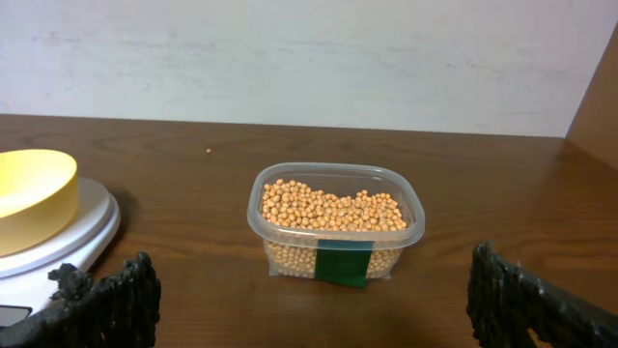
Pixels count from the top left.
Could you estimate how far the pale yellow bowl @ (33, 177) is from the camera? Measure in inches. Roughly is fine. -> 12 inches.
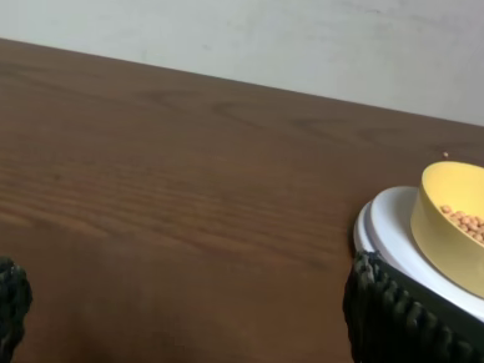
Could you estimate how far the small round pale yellow bowl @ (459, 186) is from the camera? Measure in inches. Roughly is fine. -> 14 inches.
